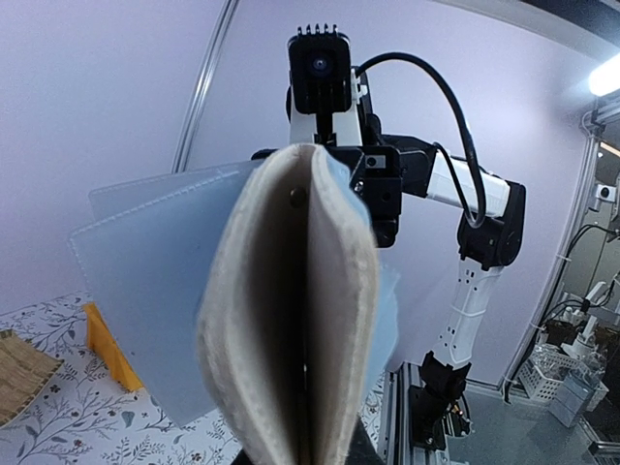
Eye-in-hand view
Distance of the spot at 343,18 from the lens? (Unit: cm) A rough figure will do. Reply in plain English.
=> The photo places the spot at 343,18 at a depth of 73cm.
Estimate how far from the lens the spot at 169,52 is. (Unit: cm) A rough figure will do. Reply in plain English.
=> The spot at 169,52 lies at roughly 68cm from the camera.
How far away from the viewer does the spot at 419,340 sit? (Unit: cm) A rough figure will do. Reply in plain English.
=> The camera sees the spot at 419,340 at a depth of 77cm.
Tell me how far into the scene the spot at 69,288 sits, measured from the camera. (Unit: cm) A rough figure will do. Reply in plain English.
=> The spot at 69,288 lies at roughly 60cm from the camera.
Any idea how far the spot at 191,87 is from the spot at 69,288? (Unit: cm) A rough figure will do. Reply in plain English.
=> Measured in 3D, the distance from the spot at 191,87 to the spot at 69,288 is 60cm.
Please tell me the depth of the spot at 415,90 as seen from the camera. (Unit: cm) A rough figure will do. Reply in plain English.
=> The z-distance from the camera to the spot at 415,90 is 71cm.
What's the as-the-crow-flies distance from the spot at 415,90 to the spot at 343,18? (Unit: cm) A rough figure will do. Reply in plain English.
=> The spot at 415,90 and the spot at 343,18 sit about 27cm from each other.
